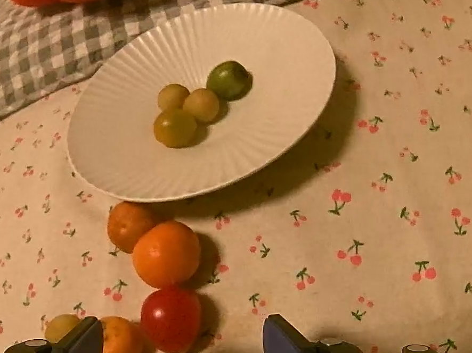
- Looking at the orange @ (167, 255), how wide is it, in centimetres? Just the number.
= 4.1
- What distance is the orange @ (167, 255) from the camera at, in centimetres? Just the number.
= 22.5
- Which is closer: the white ribbed plate, the red tomato?
= red tomato
